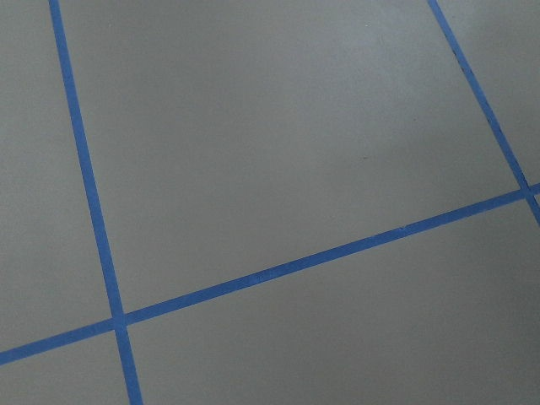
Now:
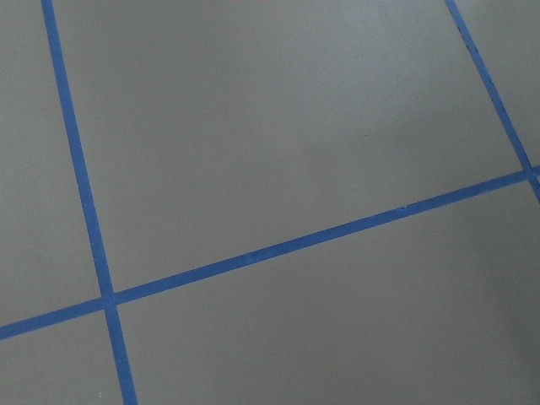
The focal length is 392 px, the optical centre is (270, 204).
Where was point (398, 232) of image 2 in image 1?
[398, 251]
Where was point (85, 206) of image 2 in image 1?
[97, 230]
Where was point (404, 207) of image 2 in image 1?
[404, 227]
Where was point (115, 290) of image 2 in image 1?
[125, 311]
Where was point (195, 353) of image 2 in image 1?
[202, 371]
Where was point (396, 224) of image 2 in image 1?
[397, 243]
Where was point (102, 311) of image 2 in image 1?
[113, 332]
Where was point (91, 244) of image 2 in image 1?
[102, 266]
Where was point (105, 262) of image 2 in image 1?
[116, 284]
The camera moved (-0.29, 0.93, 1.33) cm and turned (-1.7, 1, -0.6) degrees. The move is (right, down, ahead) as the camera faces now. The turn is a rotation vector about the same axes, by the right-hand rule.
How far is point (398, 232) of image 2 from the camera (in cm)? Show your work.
In image 1: (398, 251)
Lens distortion: small
With the camera's turn undone = (398, 251) rotated by (1.7, -1, 0.6) degrees = (390, 240)
Parallax in x = 390 - 398 = -8 px, too small to triangulate
Estimated depth ≈ 35.1 cm
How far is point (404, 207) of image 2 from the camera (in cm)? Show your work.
In image 1: (404, 227)
Lens distortion: small
With the camera's turn undone = (404, 227) rotated by (1.7, -1, 0.6) degrees = (396, 217)
Parallax in y = 217 - 207 = 10 px
Pixels from centre = 217 - 204 = 13 px
Depth = (focal length · move down - pixels from centre · move ahead) / parallax = (392 · 0.93 - 13 · 1.33) / 10 = (364.56 - 17.29) / 10 = 347.27 / 10 = 34.7 cm
